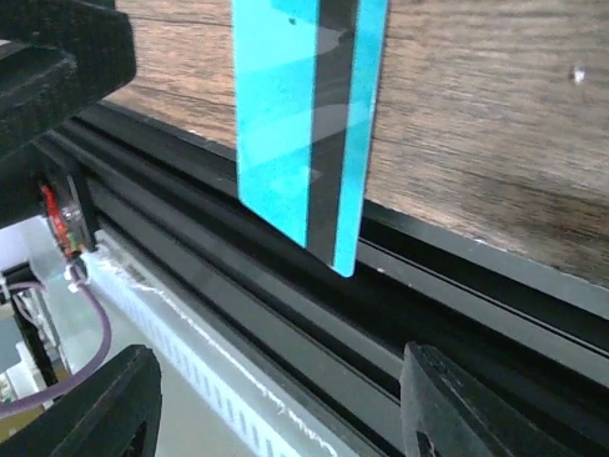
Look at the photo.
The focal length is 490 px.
What distance lies between the thin teal plastic credit card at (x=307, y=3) and the tips of the gripper, in cm? No need to be exact.
=> ~8 cm
